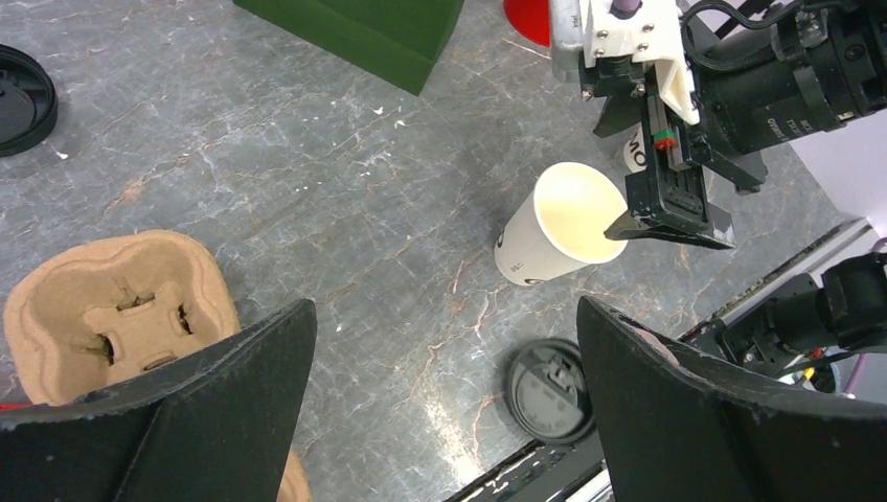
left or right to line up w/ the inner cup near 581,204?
right
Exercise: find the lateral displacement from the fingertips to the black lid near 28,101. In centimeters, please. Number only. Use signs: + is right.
-32.3
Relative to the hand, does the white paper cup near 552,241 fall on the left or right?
right
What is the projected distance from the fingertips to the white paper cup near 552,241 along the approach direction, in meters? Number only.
0.141
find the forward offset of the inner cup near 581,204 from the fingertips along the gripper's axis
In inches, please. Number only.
8.2
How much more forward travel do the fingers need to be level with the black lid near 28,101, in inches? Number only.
9.1
